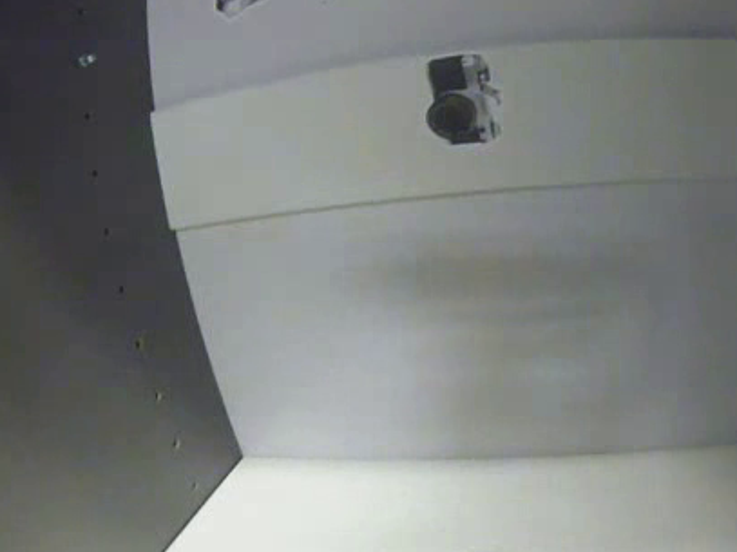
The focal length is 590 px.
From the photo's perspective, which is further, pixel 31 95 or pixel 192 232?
pixel 192 232

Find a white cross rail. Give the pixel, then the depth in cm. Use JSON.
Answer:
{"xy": [690, 125], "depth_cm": 22.8}

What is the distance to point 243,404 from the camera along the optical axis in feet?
1.108

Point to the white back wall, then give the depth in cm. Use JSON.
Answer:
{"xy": [511, 333], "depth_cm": 28.1}

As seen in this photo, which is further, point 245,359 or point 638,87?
point 245,359

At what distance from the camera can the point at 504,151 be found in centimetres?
25.7

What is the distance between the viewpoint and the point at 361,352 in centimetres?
30.6

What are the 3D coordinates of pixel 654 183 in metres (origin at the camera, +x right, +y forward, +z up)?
(0.125, 0.241, 0.050)

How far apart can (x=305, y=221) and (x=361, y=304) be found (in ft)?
0.181

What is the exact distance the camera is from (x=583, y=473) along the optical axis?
275 millimetres

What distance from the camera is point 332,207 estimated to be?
287mm

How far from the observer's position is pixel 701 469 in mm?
253

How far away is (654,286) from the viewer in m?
0.254

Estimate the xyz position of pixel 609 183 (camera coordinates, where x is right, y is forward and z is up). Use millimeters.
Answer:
(105, 247, 50)

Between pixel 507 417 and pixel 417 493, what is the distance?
0.218 ft

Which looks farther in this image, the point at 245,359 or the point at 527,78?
the point at 245,359

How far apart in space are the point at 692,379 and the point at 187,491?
10.79 inches

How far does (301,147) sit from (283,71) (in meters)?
0.045

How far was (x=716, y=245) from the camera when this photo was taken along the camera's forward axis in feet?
0.786
